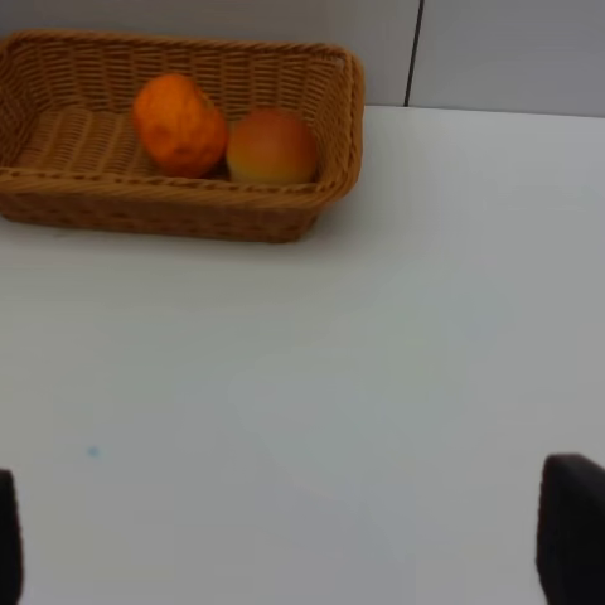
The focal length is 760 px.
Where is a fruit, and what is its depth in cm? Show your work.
Pixel: (180, 126)
Opposite edges: (145, 86), (213, 167)
Span in the image = √((213 - 145)² + (167 - 86)²) = 106 px
Real span ≈ 7.0 cm
Depth = focal length × real span / span in the image = 760 × 7.0 / 106 = 50.2 cm
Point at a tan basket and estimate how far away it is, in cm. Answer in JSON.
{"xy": [37, 138], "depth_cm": 57.8}
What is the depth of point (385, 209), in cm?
52.3
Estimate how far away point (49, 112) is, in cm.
60.0
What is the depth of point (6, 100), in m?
0.560
